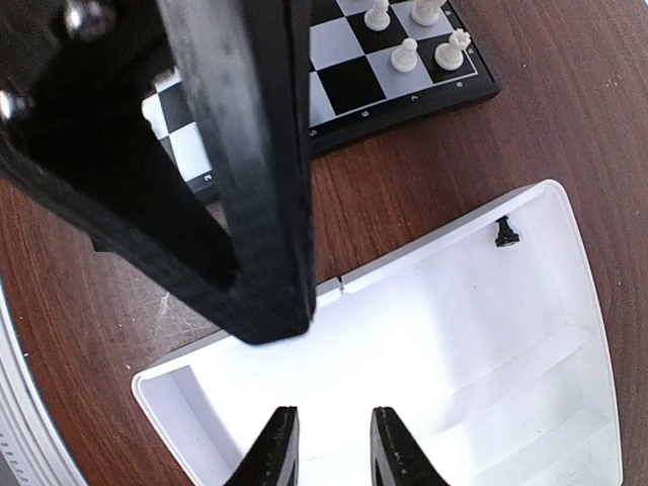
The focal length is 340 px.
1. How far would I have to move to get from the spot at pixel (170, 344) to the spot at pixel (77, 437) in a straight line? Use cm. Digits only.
15
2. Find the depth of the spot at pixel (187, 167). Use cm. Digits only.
19
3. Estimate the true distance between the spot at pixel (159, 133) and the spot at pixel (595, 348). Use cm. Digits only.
31
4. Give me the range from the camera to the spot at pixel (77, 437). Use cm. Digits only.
20
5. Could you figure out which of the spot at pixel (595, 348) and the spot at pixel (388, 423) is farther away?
spot at pixel (595, 348)
